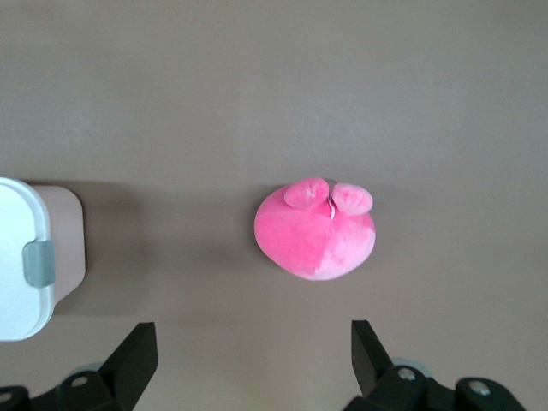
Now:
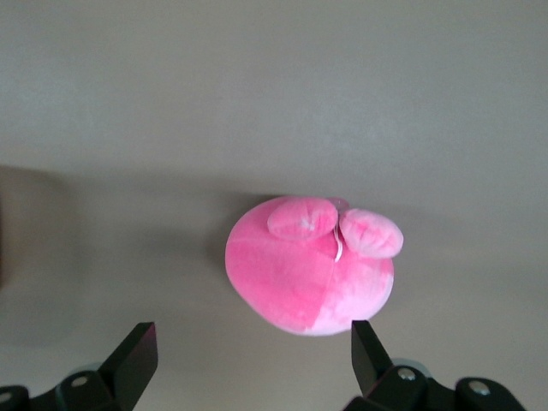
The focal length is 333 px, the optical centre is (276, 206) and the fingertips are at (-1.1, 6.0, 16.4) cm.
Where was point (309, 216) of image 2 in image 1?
[310, 188]
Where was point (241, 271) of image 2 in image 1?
[268, 235]
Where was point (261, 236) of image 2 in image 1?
[280, 208]
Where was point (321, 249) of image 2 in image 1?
[320, 212]
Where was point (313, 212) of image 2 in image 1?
[313, 185]
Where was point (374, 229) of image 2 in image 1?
[352, 193]
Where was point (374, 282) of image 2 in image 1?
[359, 232]
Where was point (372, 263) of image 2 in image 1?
[356, 219]
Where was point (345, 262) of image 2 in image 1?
[337, 219]
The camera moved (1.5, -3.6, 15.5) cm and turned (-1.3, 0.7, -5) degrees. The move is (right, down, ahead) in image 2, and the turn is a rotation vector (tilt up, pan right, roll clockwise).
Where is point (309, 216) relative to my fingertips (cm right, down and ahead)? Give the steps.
In image 1: (310, 188)
Lens distortion: small
Without the rotation = (310, 188) rotated by (1.3, -0.7, 5) degrees = (308, 183)
Disparity in y = 183 - 216 = -33 px
Pixels from centre = 183 - 206 = -23 px
Depth = (focal length · move down - pixels from centre · move ahead) / disparity = (333 · (-3.6) - (-23) · 15.5) / (-33) = (-1198.8 - (-356.5)) / (-33) = -842.3 / (-33) = 25.5 cm
Right of the camera = (x - centre x) · depth / focal length = (309 - 276) · 25.5 / 333 = 2.5 cm
Down from the camera = (y - centre y) · depth / focal length = (216 - 206) · 25.5 / 333 = 0.8 cm
From the fingertips = (right, down, depth) - fingertips = (2.5, 0.8, 25.5) - (-1.1, 6.0, 16.4) = (3.6, -5.2, 9.1) cm
Between the fingers? no
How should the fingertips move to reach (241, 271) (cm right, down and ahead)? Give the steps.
In image 1: (268, 235)
Lens distortion: small
Without the rotation = (268, 235) rotated by (1.3, -0.7, 5) degrees = (262, 226)
Disparity in y = 226 - 271 = -45 px
Pixels from centre = 226 - 206 = 20 px
Depth = (focal length · move down - pixels from centre · move ahead) / disparity = (333 · (-3.6) - 20 · 15.5) / (-45) = (-1198.8 - 310) / (-45) = -1508.8 / (-45) = 33.5 cm
Right of the camera = (x - centre x) · depth / focal length = (241 - 276) · 33.5 / 333 = -3.5 cm
Down from the camera = (y - centre y) · depth / focal length = (271 - 206) · 33.5 / 333 = 6.5 cm
From the fingertips = (right, down, depth) - fingertips = (-3.5, 6.5, 33.5) - (-1.1, 6.0, 16.4) = (-2.4, 0.5, 17.1) cm
Between the fingers? no
